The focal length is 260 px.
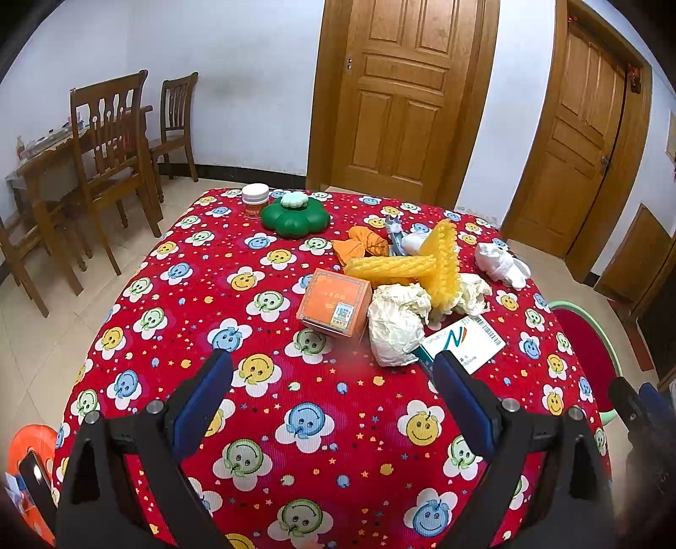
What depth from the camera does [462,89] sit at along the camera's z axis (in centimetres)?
113.1

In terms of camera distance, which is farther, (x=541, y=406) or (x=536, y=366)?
(x=536, y=366)

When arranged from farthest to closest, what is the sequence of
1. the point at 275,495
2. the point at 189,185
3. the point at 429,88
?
the point at 189,185, the point at 429,88, the point at 275,495

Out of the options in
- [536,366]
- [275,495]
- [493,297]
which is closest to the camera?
[275,495]

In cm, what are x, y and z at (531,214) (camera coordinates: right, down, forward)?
(145.8, -47.9, 148.6)

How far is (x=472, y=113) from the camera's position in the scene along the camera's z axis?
42.19 inches

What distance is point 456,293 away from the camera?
199 mm

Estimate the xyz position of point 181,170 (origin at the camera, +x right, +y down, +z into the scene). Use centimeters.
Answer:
(-133.3, -93.7, 181.9)

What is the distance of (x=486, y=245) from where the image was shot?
29.4 centimetres

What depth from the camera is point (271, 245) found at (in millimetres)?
319

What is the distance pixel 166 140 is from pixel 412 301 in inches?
87.44

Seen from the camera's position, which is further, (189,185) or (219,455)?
(189,185)

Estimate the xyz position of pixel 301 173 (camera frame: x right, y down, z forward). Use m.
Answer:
(-0.232, -0.717, 1.651)

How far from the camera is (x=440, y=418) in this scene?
16.9 centimetres

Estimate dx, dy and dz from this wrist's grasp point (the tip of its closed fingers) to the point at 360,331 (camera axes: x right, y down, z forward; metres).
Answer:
(0.020, 0.006, 0.067)

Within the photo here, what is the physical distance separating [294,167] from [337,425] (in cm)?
172.7

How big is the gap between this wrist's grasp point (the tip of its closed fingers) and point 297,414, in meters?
0.08

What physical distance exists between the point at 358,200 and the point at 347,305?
0.30 metres

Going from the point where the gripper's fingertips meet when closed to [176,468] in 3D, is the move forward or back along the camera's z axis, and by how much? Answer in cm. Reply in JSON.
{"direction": "back", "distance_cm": 8.9}

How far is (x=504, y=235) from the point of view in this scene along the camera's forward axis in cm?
146.9

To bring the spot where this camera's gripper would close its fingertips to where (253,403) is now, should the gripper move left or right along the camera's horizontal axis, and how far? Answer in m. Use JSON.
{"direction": "left", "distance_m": 0.061}

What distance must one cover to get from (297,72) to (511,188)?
1486 millimetres

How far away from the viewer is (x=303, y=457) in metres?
0.14

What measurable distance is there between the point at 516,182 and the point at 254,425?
1722 mm

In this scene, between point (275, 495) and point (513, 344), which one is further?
point (513, 344)

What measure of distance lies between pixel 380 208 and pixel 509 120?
4.353ft

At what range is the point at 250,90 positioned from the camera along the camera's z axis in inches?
51.93
